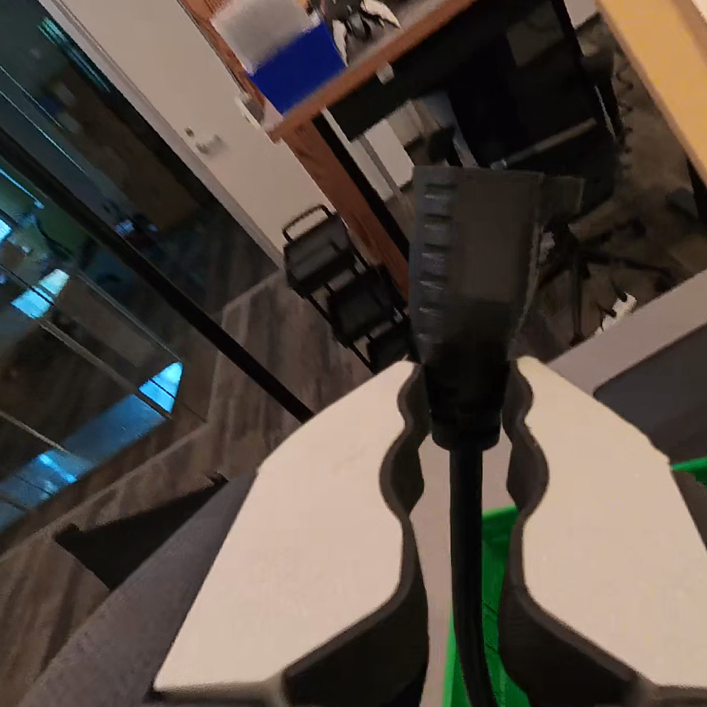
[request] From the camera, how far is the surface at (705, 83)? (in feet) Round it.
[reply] 1 foot
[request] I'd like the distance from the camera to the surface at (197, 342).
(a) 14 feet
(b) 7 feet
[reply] a
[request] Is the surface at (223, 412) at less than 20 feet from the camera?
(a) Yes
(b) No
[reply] a
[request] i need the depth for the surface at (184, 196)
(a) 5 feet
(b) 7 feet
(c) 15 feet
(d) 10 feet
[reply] c
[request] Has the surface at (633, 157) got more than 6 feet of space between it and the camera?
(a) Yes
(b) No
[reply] a
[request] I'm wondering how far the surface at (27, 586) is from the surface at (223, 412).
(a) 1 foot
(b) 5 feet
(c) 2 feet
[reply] b
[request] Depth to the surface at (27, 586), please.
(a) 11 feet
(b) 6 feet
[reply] a
